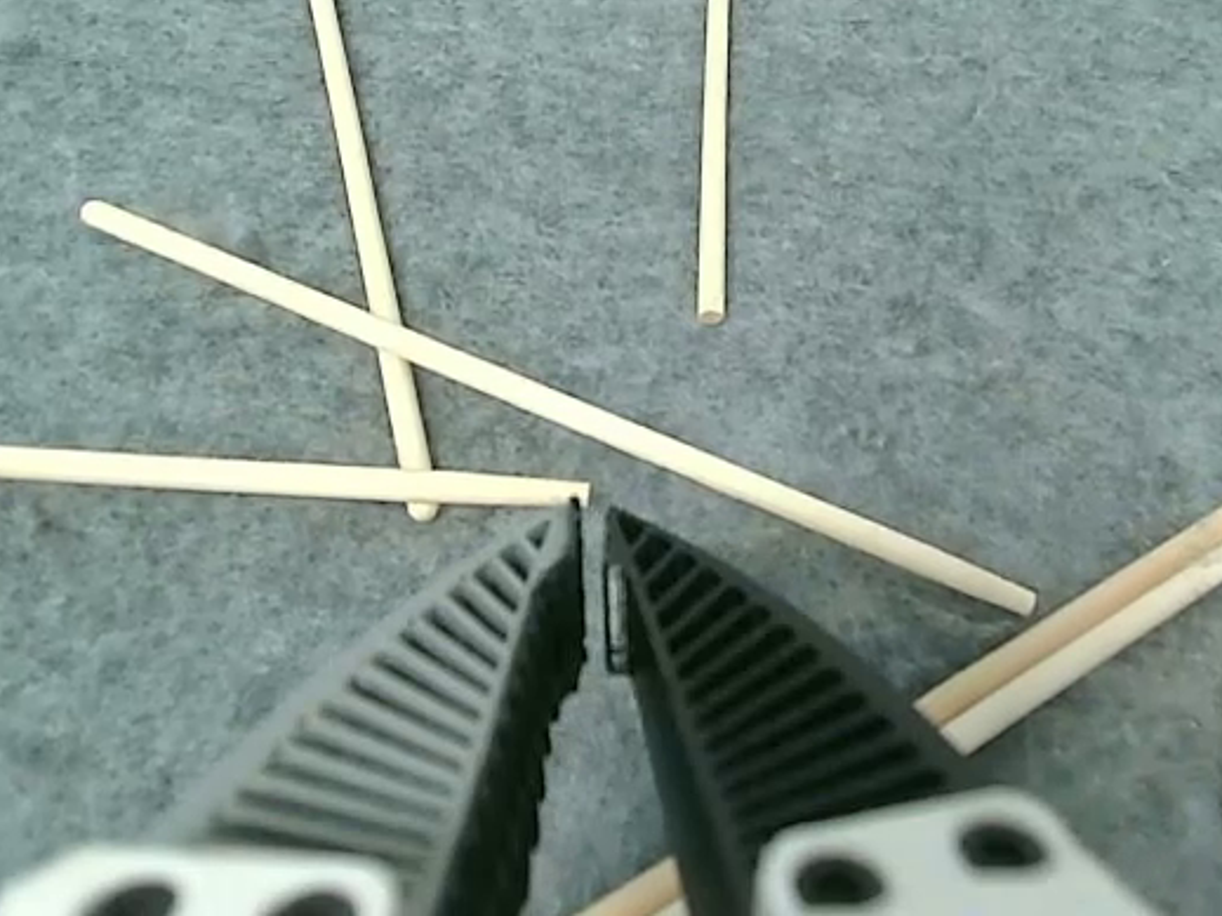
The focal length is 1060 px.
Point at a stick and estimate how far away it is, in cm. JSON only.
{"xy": [314, 304], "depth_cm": 20.9}
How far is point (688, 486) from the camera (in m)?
0.197
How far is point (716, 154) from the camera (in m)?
0.243
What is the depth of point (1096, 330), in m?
0.226
